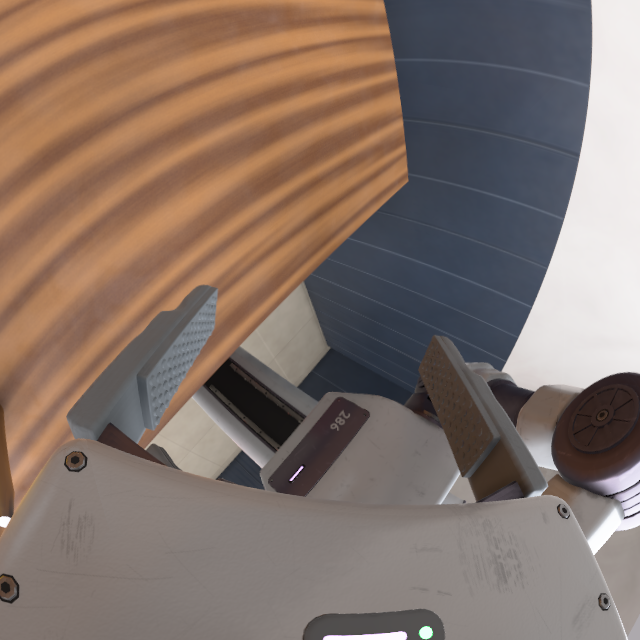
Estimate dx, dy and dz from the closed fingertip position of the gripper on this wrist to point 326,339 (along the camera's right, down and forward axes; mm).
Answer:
(47, 141, 2191)

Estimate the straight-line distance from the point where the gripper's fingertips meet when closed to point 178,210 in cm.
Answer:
18.6

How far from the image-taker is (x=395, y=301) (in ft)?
4.62

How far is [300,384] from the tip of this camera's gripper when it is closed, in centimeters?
224.2

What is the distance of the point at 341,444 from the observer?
1.408 feet

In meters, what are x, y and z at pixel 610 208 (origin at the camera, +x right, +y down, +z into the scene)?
(0.700, -0.269, 0.481)

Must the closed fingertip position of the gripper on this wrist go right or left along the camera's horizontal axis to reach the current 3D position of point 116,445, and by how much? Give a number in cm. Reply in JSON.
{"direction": "left", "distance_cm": 4.8}

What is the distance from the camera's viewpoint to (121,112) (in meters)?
0.16

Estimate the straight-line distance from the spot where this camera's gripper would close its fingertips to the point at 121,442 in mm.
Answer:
104

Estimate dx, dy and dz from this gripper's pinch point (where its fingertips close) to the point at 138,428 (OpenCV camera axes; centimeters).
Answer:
(-5.6, 2.7, -6.8)

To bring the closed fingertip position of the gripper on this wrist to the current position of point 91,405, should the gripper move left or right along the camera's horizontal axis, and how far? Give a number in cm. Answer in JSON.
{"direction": "left", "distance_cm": 5.7}

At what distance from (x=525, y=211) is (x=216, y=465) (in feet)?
7.25

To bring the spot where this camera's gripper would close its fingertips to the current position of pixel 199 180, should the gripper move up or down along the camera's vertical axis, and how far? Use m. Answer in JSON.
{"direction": "up", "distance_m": 0.129}

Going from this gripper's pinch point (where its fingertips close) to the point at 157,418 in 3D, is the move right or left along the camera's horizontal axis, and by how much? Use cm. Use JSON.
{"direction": "left", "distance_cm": 5.3}

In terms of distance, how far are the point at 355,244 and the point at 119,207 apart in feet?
3.83

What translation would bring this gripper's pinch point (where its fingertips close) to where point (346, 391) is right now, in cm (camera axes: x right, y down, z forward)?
(19.0, 51.2, 206.3)

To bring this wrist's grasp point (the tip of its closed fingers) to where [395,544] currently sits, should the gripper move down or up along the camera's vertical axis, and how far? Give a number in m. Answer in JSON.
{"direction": "down", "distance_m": 0.028}

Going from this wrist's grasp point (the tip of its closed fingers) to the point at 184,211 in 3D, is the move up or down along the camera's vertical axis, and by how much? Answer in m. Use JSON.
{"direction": "up", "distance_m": 0.101}

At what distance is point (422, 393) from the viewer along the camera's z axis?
0.47 meters

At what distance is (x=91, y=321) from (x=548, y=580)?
29.9 centimetres
